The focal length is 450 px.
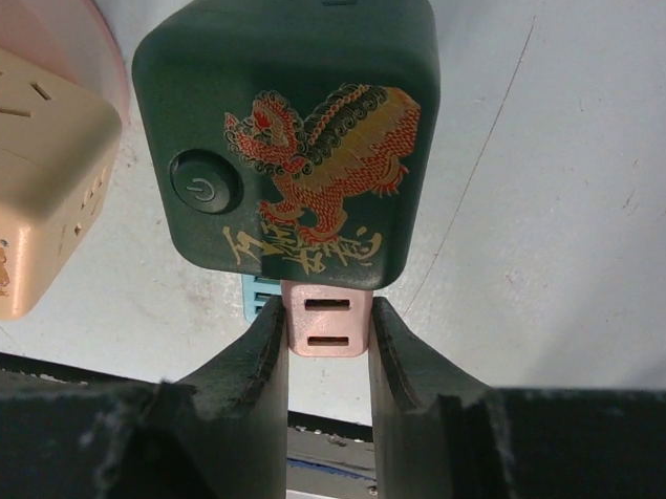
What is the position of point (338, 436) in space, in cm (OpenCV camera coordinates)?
(0.4, 14.6, 35.1)

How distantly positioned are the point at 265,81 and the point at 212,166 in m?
0.020

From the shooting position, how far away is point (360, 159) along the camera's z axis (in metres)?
0.085

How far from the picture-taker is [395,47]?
7.5cm

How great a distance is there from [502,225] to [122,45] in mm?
171

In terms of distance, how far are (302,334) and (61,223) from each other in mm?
76

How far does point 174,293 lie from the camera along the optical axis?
10.06 inches

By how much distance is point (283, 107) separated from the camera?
0.079 meters

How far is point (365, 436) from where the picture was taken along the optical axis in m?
0.351

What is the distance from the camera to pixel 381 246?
3.86 inches

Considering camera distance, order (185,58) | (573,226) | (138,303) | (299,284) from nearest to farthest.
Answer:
(185,58)
(299,284)
(573,226)
(138,303)

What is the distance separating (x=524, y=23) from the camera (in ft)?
0.483

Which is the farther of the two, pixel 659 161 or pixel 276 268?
pixel 659 161

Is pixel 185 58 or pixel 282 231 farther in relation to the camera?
pixel 282 231

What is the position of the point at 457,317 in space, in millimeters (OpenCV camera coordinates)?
(68, 37, 248)

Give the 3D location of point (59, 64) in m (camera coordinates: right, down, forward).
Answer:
(-0.104, -0.070, 0.170)

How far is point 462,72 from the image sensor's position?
160 mm

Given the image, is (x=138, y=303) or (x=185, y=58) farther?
(x=138, y=303)

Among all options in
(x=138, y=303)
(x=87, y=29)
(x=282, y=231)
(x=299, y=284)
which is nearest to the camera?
(x=282, y=231)

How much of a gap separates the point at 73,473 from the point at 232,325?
0.245m

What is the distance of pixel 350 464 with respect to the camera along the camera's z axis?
0.381 m

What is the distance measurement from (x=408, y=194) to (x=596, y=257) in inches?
6.40

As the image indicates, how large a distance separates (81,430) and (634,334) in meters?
0.282
